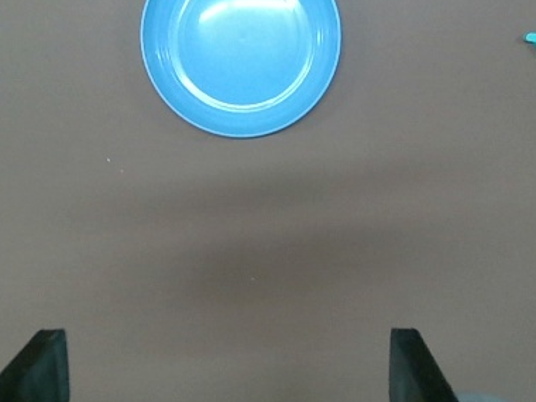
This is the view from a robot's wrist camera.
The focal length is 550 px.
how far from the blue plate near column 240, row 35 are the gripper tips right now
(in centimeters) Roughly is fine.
Estimated at 42 centimeters.
